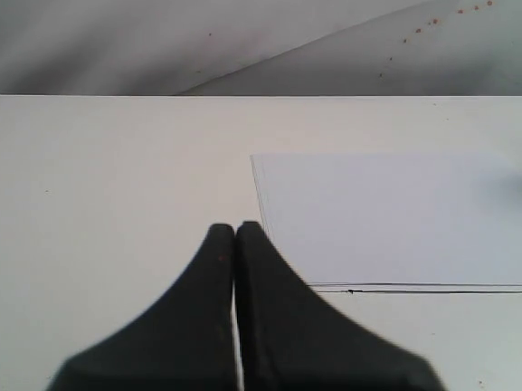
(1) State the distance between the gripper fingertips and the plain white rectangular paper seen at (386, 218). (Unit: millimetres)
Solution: Looks like 371 millimetres.
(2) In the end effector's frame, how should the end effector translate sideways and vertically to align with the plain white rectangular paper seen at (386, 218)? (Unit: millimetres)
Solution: You'd move 156 millimetres right and 149 millimetres down.
